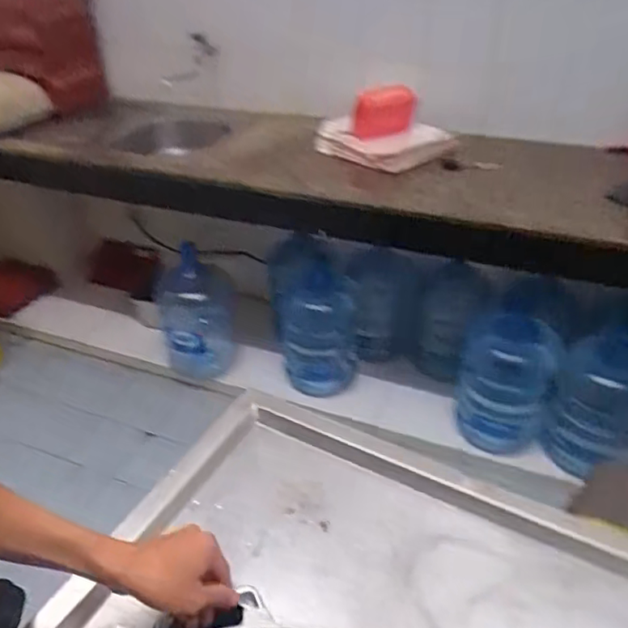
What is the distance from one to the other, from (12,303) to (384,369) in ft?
4.779

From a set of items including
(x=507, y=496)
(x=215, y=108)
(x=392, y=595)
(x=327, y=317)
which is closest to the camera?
(x=392, y=595)

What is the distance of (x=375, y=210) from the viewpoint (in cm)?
141.8

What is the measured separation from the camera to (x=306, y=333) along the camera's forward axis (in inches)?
74.40

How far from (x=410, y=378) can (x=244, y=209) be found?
0.897 metres

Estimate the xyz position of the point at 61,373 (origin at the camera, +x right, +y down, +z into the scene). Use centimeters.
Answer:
(-93.1, 21.9, 207.4)

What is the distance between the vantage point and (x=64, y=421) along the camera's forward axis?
1941 mm

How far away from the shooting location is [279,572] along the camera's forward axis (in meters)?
0.630

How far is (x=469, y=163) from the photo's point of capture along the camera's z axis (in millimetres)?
1474

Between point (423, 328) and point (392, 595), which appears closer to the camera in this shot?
point (392, 595)

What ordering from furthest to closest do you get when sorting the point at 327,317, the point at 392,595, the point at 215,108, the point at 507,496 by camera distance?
the point at 327,317
the point at 215,108
the point at 507,496
the point at 392,595

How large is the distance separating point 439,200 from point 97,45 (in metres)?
1.102

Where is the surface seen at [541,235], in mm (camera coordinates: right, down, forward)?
(513, -176, 1269)

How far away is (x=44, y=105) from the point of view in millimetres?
1646

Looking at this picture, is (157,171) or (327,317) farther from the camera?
(327,317)

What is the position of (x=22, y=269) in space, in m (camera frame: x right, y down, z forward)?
(-1.175, -0.178, 2.269)

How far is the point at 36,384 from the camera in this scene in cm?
201.2

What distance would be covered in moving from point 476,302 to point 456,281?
0.284 feet

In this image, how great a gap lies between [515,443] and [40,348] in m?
1.715

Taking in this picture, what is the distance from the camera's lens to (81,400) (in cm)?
199.5

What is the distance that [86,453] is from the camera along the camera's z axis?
1.885 meters

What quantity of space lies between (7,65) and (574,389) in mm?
1841

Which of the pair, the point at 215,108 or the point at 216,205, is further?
the point at 215,108
